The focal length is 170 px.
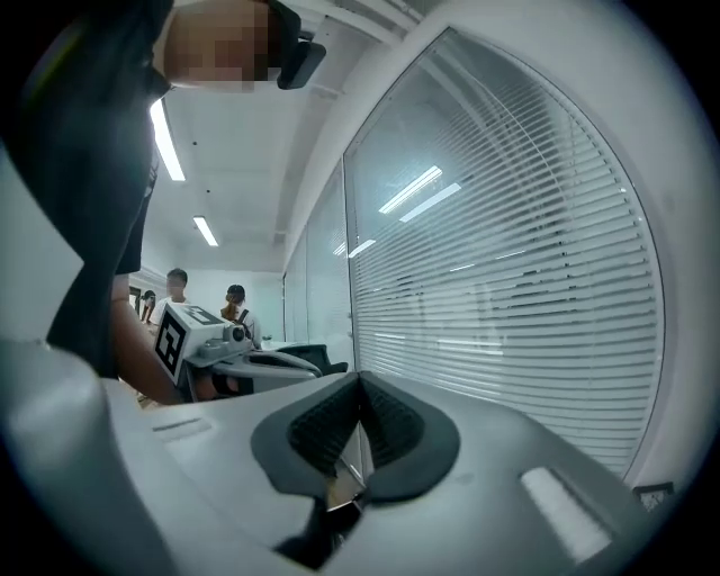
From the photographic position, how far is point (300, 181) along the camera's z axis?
248.6 cm

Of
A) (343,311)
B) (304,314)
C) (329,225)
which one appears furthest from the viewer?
(304,314)

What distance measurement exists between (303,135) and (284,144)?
11.53 inches

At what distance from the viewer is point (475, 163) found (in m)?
0.377

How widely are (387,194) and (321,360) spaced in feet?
2.914

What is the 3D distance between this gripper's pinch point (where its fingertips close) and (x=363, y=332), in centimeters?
78.1

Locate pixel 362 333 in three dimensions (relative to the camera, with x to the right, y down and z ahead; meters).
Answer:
(0.007, 0.255, 0.875)

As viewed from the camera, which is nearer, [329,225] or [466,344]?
[466,344]

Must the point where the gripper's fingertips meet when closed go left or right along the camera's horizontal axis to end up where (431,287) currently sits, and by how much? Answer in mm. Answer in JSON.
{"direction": "right", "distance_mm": 236}

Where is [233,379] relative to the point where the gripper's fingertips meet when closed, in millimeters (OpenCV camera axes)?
(-118, 39, 23)

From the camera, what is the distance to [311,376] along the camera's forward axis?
0.151 m

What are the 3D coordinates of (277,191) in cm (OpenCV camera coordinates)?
(-148.0, -164.5, 259.7)

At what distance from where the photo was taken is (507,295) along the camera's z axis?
0.332m

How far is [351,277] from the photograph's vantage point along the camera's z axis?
96.9cm

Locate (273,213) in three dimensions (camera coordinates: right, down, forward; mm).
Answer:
(-1815, -1496, 3150)

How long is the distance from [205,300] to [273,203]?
301.1cm

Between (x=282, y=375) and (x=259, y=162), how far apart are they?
9.653ft

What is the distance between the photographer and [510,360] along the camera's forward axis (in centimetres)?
31.1

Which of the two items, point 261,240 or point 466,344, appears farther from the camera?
point 261,240

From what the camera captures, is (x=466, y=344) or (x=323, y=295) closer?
(x=466, y=344)

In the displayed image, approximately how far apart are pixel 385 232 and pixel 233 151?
259.9cm

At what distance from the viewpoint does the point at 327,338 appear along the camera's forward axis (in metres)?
1.278

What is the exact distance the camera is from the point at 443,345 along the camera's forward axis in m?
0.480

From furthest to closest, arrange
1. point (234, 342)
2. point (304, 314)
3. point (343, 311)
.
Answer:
point (304, 314)
point (343, 311)
point (234, 342)

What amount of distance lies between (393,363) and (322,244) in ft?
3.716

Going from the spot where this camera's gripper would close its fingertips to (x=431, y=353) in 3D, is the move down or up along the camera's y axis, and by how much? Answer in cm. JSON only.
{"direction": "down", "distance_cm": 17.4}

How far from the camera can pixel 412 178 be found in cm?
58.9
